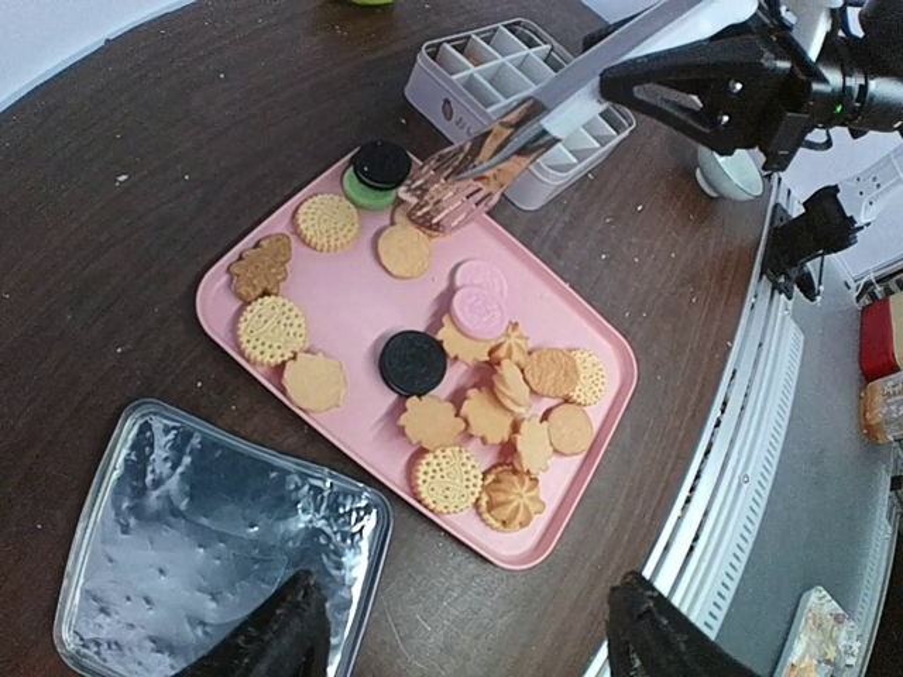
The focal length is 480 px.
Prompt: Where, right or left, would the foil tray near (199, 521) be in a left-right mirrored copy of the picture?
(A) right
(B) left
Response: (A) right

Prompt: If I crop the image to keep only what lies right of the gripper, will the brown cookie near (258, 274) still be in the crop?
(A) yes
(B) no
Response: (B) no

